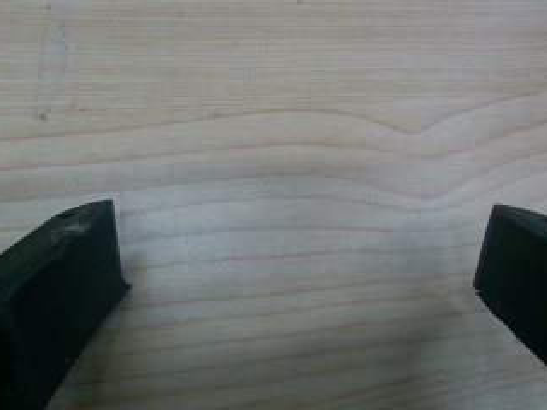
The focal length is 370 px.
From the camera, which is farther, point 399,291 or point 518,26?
point 518,26

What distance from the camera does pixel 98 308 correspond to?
0.250 ft

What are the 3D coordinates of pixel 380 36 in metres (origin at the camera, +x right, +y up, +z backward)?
(0.043, 0.068, -0.151)

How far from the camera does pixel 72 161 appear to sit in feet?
0.367

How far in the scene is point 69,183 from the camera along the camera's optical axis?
0.108m

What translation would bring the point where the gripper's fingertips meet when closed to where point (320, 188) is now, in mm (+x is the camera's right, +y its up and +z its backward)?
(8, 13, -3)

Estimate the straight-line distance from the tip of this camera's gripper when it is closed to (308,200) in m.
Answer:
0.010

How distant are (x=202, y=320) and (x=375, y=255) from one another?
0.052 metres

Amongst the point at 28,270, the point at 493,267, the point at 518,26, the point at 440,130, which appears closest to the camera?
the point at 28,270

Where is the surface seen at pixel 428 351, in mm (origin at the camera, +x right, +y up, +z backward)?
(40, -38, -97)

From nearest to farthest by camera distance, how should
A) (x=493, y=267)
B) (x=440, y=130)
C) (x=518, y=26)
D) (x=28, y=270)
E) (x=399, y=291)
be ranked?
(x=28, y=270), (x=493, y=267), (x=399, y=291), (x=440, y=130), (x=518, y=26)

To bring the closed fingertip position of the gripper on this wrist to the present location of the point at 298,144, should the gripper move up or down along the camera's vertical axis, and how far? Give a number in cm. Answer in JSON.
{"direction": "up", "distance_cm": 2.8}

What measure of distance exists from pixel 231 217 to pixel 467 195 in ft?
0.249

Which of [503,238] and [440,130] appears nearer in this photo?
[503,238]

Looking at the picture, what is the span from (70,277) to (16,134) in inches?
2.85

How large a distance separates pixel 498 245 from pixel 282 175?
61 millimetres

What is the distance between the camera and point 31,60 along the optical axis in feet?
0.417

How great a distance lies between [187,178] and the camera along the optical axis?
0.113 meters

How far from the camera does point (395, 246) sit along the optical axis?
11.0 cm

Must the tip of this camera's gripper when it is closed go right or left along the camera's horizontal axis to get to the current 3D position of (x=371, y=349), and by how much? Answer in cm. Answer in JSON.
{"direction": "right", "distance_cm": 1.9}

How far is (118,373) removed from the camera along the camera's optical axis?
0.089 m

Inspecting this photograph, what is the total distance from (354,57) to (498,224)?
0.301ft

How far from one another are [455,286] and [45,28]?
166 mm

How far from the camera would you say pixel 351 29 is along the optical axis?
0.495 feet

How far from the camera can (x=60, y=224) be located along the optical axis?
74 millimetres

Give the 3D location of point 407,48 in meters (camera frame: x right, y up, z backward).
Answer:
(0.054, 0.063, -0.149)

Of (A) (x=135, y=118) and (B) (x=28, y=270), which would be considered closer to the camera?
(B) (x=28, y=270)
